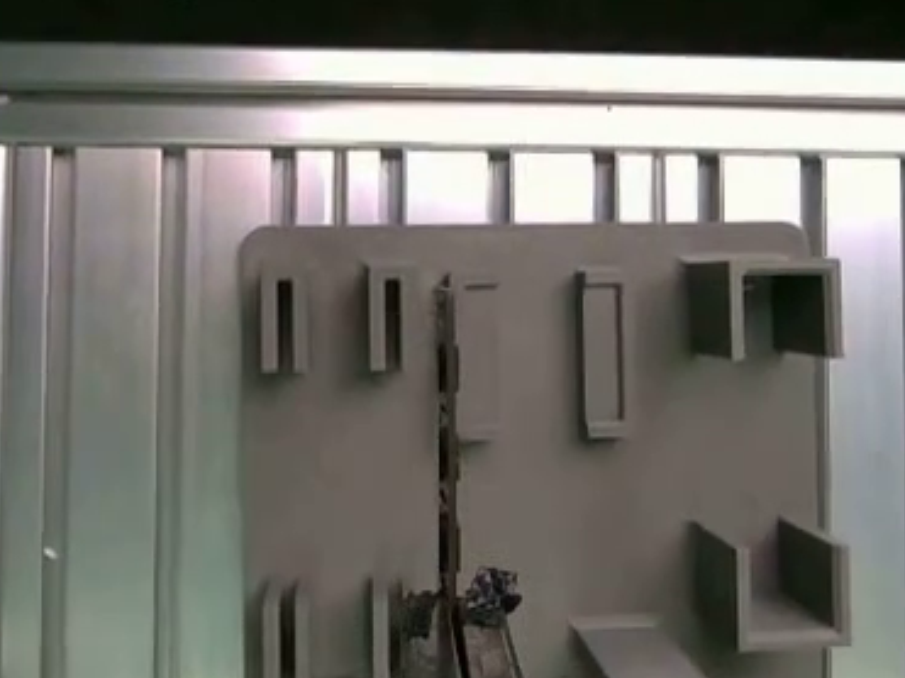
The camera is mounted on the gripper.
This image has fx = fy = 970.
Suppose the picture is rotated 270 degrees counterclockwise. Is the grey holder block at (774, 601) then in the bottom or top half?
bottom
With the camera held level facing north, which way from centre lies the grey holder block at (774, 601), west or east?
east
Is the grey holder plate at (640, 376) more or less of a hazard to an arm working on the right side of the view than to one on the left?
more
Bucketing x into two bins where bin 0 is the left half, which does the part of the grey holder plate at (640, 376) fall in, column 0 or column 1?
column 1
